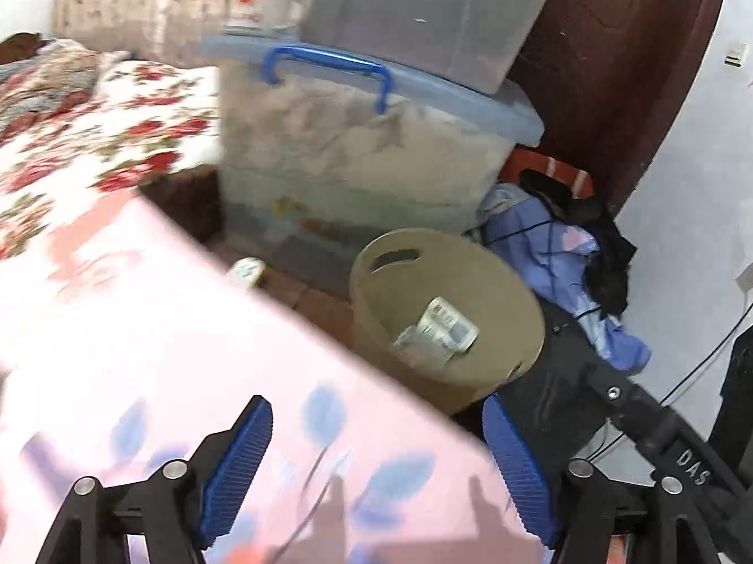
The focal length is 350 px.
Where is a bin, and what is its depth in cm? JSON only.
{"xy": [406, 268], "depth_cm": 43.4}
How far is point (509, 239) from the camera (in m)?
0.639
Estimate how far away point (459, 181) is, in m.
0.382
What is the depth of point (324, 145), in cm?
38.6
